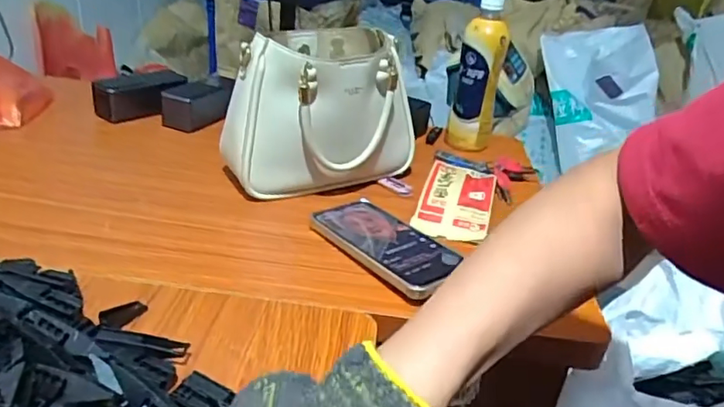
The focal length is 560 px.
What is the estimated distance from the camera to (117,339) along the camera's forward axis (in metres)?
0.39

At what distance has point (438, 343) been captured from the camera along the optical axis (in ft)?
0.89

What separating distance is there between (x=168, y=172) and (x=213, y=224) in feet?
0.44

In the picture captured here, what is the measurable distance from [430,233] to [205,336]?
27.4cm

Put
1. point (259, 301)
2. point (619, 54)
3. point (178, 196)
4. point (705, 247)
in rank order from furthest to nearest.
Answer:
point (619, 54) → point (178, 196) → point (259, 301) → point (705, 247)

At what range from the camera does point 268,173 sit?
2.011 feet

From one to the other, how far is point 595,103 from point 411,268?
4.800ft

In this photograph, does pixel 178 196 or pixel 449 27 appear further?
pixel 449 27

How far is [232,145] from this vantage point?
24.68 inches

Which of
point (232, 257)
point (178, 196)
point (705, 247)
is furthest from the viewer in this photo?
point (178, 196)

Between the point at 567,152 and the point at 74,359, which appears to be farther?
the point at 567,152

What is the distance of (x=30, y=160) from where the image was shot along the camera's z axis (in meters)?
0.66

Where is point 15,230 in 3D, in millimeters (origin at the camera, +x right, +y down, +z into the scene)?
(-327, 25, 526)

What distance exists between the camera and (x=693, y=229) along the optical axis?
0.853 feet

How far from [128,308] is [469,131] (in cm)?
53.9

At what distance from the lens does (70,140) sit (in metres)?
0.72

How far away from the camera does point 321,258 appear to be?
53.7 cm

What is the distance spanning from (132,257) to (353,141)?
25.8 cm

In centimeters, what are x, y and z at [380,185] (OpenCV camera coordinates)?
(2.3, -2.2, 68.3)

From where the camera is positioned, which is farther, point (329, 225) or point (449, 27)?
point (449, 27)

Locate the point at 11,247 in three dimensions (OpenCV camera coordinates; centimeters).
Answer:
(-31.6, 4.0, 50.0)

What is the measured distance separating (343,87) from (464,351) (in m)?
0.37

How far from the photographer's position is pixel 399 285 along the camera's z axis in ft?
1.60
